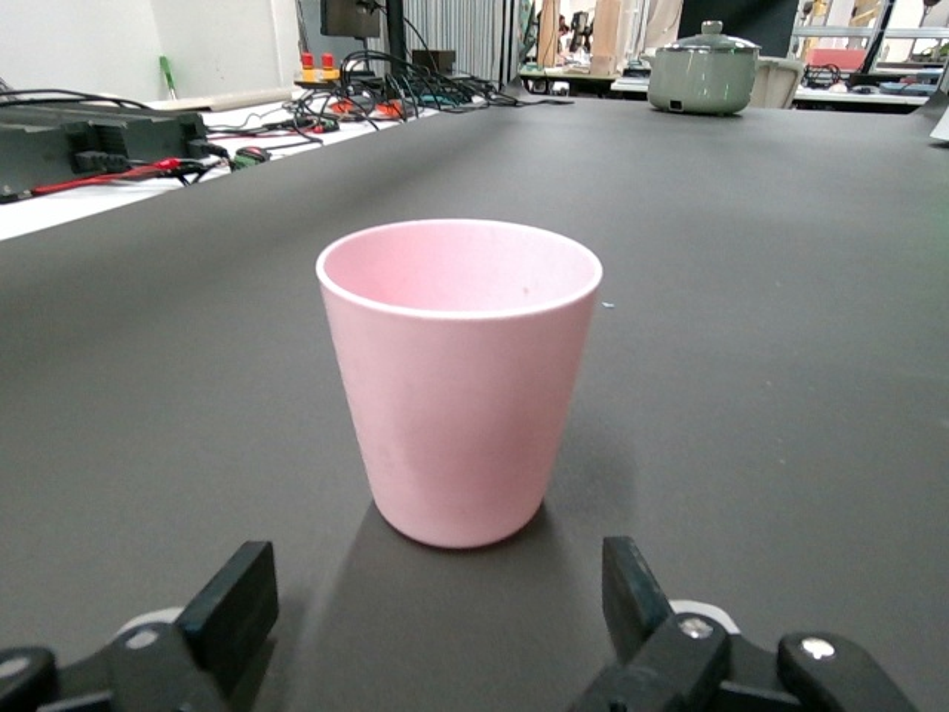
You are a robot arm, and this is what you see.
**Could you tell me the side and height adjustment to line the gripper up with the pink cup at (460, 318)? Answer in inches.**
Right 0.3 in / up 3.0 in.

**Camera-to-pink cup at (460, 318) range? Answer in inches.**
4.8 in.

